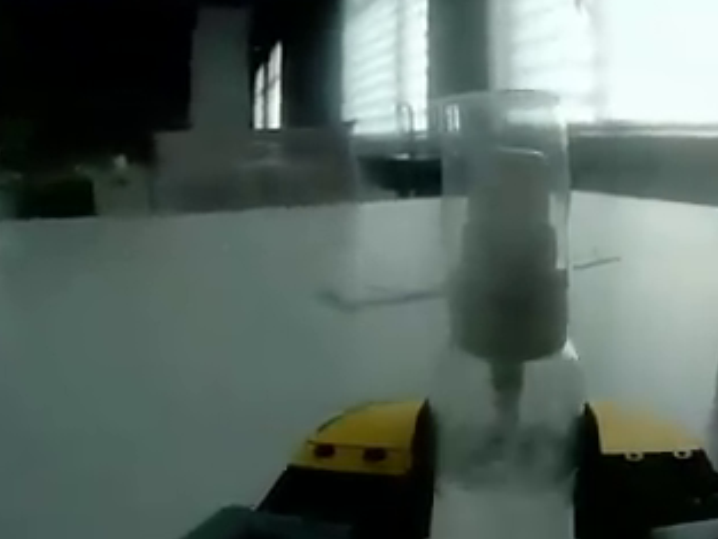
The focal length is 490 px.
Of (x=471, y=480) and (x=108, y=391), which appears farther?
(x=108, y=391)

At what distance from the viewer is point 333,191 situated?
3.453 ft

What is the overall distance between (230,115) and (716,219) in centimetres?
461.0

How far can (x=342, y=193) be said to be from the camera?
105.7 cm

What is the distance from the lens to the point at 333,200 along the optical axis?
104.9cm

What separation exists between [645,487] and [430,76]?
2.813 meters

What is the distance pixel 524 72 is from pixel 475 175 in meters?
2.068

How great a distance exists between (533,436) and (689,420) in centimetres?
13.0

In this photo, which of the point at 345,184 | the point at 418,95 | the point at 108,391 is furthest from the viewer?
the point at 418,95

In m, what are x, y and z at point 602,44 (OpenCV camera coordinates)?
(0.827, -0.783, 1.422)

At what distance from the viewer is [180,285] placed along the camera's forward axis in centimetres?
43.6

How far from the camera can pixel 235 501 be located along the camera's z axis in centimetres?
15.8

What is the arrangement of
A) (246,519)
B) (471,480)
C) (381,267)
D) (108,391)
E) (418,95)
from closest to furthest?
(246,519) → (471,480) → (108,391) → (381,267) → (418,95)

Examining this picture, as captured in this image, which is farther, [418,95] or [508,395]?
[418,95]

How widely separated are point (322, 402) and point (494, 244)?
164 mm

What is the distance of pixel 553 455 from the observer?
9.2cm

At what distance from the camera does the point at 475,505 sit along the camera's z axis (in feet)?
0.327

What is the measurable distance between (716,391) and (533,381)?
13.8 cm

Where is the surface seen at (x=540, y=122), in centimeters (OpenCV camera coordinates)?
(3.1, -2.6, 7.8)

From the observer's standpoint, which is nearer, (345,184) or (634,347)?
(634,347)

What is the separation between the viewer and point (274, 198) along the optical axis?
1.023m

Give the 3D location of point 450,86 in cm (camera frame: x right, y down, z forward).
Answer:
(46.5, -96.8, 242.7)

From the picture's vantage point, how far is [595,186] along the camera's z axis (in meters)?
1.569
